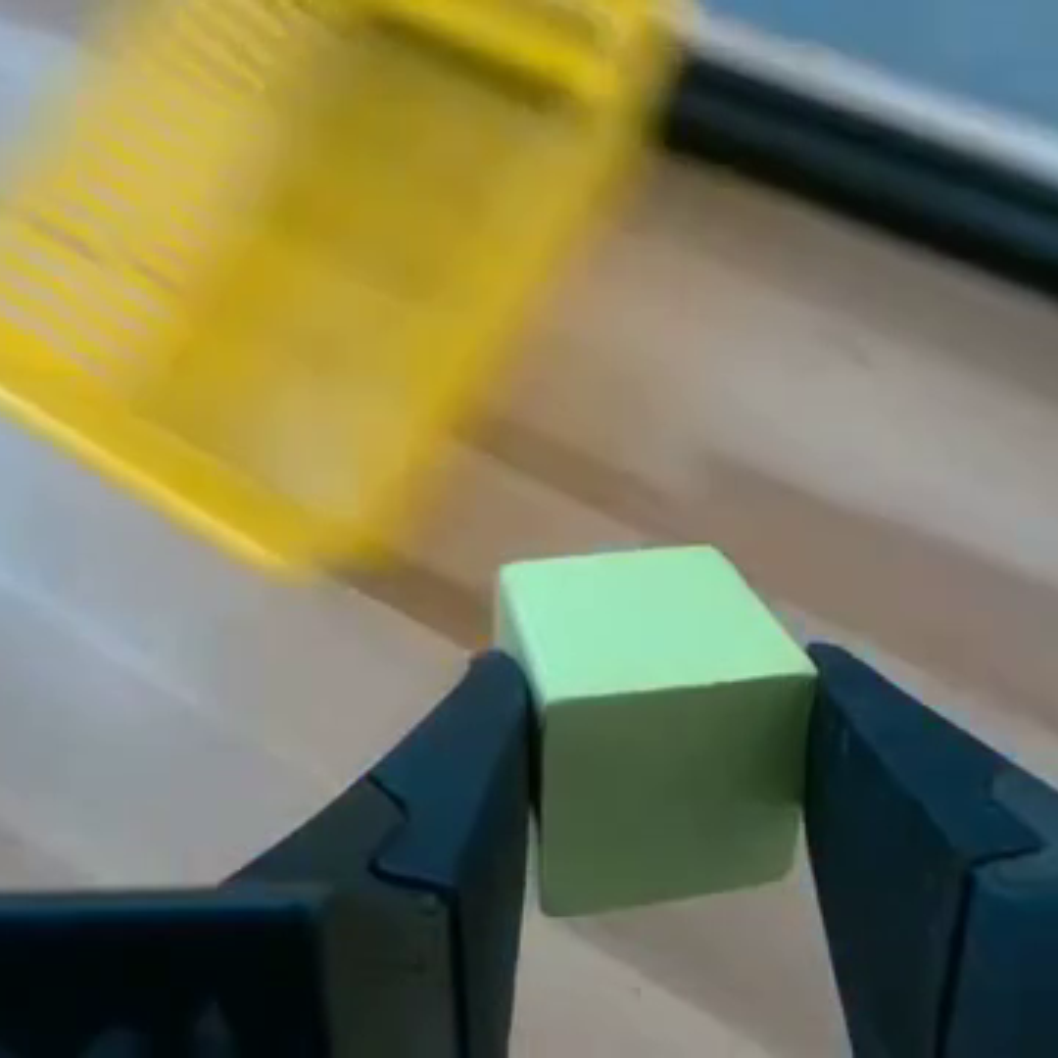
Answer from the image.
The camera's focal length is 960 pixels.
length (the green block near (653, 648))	3.9 centimetres
